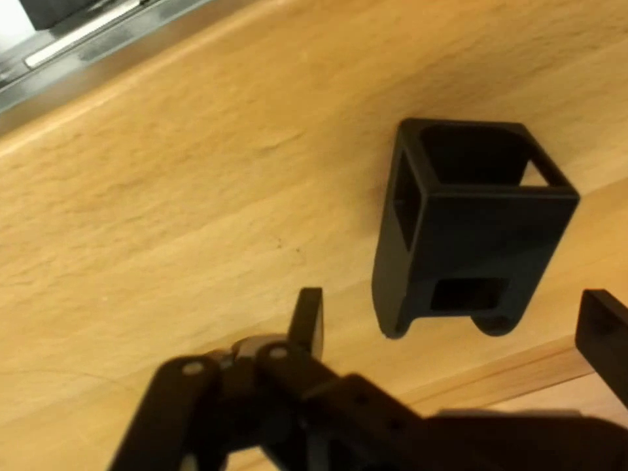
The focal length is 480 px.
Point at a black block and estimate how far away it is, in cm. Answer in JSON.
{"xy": [474, 239], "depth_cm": 13.9}
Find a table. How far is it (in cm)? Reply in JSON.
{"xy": [222, 222], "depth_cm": 17.9}
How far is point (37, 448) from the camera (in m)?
0.265
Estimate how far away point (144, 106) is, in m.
0.146
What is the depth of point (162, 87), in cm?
14.3
